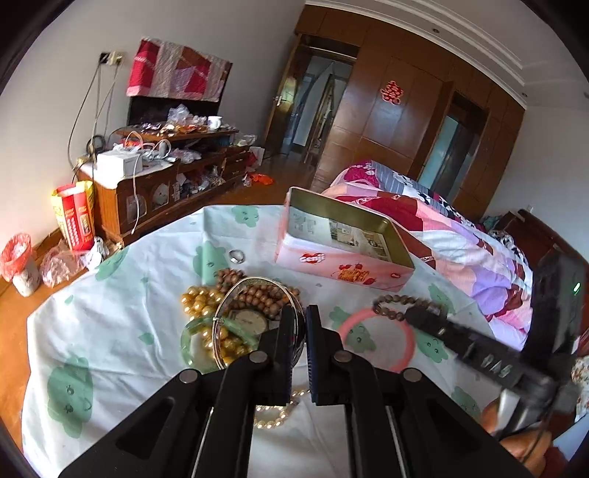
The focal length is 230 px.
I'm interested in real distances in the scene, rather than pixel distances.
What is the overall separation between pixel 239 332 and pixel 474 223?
11.767ft

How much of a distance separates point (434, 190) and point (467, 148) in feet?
3.21

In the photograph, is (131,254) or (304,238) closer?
(131,254)

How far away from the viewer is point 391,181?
1235 millimetres

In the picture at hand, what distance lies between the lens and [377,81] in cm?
216.7

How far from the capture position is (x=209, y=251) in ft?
0.83

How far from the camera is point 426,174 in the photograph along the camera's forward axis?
3.14 m

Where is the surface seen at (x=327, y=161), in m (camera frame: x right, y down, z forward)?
(0.425, -1.272, 2.943)

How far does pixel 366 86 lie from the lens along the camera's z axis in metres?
2.25

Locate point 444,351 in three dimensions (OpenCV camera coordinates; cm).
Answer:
(19.5, 13.0, 23.2)

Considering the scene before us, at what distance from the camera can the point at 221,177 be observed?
1.63 metres

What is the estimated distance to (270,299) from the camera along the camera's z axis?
0.21 meters

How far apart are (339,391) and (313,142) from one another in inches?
165.78

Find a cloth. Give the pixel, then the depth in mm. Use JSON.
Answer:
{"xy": [109, 312], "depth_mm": 142}

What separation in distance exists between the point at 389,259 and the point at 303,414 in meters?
0.30

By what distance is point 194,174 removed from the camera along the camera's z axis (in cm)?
137.1

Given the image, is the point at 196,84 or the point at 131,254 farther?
the point at 196,84

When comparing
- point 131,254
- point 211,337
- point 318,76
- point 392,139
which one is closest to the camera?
point 211,337
